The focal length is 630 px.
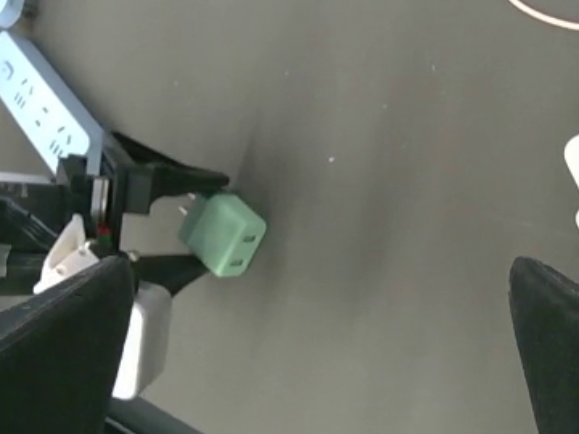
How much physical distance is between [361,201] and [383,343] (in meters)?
0.079

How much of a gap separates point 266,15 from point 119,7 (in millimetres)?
153

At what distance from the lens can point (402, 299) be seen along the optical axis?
339mm

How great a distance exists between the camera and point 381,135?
1.146ft

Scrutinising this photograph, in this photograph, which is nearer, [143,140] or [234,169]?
[234,169]

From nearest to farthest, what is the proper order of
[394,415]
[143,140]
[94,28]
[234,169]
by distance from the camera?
1. [394,415]
2. [234,169]
3. [143,140]
4. [94,28]

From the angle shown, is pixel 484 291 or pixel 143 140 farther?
pixel 143 140

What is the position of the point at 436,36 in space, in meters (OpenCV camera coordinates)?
(0.079, -0.097, 0.330)

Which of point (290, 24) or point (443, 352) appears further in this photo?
point (290, 24)

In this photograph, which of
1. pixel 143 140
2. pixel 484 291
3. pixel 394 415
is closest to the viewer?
pixel 484 291

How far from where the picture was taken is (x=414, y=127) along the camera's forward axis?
1.107ft

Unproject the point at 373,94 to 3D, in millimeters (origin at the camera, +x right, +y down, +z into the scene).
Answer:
(48, -70, 353)

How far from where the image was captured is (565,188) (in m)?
0.288

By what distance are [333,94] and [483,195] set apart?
0.111m

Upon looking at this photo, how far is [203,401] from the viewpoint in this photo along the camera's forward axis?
42.7 centimetres

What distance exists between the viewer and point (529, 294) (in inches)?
5.21

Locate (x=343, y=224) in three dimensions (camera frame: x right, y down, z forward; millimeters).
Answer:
(32, 4, 364)

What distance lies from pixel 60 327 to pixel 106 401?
31 mm

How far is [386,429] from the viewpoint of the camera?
0.343 m

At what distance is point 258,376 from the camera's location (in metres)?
0.398

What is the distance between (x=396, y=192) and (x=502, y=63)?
0.088 meters

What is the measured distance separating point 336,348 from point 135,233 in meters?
0.188

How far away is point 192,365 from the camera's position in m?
0.434
